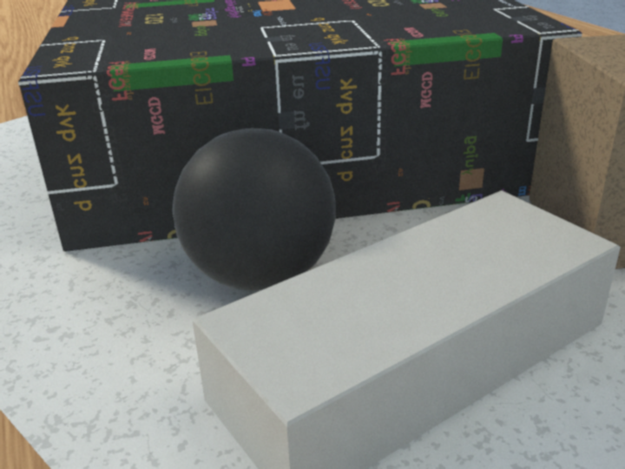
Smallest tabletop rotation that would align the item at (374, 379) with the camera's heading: 56°
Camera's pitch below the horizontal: 31°
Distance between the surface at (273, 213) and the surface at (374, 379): 8 cm
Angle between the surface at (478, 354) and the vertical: 0°
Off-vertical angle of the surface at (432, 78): 0°
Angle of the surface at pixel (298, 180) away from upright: 40°
